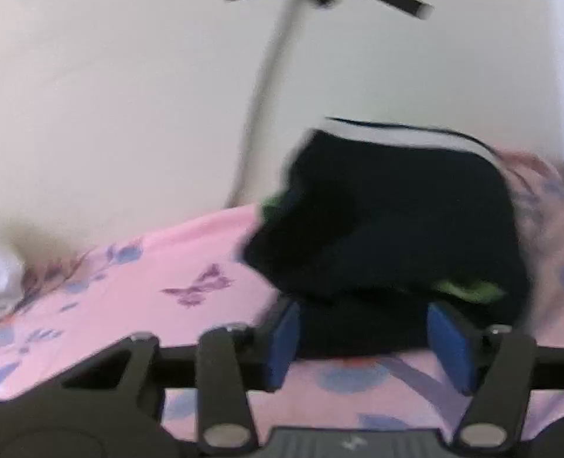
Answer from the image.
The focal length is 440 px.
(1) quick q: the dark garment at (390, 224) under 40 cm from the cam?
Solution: Yes.
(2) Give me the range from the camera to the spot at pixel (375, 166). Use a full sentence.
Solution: The spot at pixel (375, 166) lies at roughly 32.6 cm from the camera.
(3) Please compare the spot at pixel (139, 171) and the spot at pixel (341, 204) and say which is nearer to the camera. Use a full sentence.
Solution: Of the spot at pixel (341, 204) and the spot at pixel (139, 171), the one nearer the lens is the spot at pixel (341, 204).
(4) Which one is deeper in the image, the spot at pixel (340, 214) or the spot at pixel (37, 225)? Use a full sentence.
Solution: Of the spot at pixel (37, 225) and the spot at pixel (340, 214), the camera is farther from the spot at pixel (37, 225).
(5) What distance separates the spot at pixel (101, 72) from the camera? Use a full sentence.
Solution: The photo places the spot at pixel (101, 72) at a depth of 43.8 cm.
